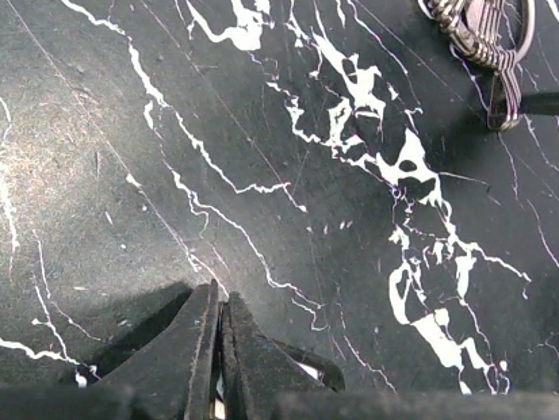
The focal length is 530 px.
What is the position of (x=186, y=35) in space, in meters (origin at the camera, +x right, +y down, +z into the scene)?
(-0.028, -0.052, 0.160)

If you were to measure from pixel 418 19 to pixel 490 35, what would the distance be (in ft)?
0.15

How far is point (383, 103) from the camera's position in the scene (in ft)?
0.68

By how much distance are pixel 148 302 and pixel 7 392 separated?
0.11 meters

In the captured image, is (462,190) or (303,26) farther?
(462,190)

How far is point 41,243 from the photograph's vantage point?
12.5 cm

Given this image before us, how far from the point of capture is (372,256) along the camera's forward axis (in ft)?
0.63

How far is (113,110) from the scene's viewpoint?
0.14 metres

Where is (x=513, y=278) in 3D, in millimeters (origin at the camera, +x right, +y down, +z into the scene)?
(102, 30, 242)

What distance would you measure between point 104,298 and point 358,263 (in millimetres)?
91

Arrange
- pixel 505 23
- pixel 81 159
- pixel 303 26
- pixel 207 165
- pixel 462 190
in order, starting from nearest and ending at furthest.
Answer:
1. pixel 81 159
2. pixel 207 165
3. pixel 303 26
4. pixel 462 190
5. pixel 505 23

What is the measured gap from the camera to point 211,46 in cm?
16.5

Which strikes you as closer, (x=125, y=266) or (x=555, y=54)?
(x=125, y=266)

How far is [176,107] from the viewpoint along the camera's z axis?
0.505ft

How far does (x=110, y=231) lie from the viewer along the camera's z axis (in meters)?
0.14

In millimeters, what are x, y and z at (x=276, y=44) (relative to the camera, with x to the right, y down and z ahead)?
(-1, -55, 181)

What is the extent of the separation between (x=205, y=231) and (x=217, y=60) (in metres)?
0.05

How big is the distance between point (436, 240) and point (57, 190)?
0.478 feet

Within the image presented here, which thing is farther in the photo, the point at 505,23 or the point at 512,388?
the point at 505,23

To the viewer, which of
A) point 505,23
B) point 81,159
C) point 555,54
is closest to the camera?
point 81,159

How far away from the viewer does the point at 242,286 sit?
158mm

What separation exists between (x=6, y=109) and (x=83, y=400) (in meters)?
0.11

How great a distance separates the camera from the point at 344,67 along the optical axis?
19.8 cm
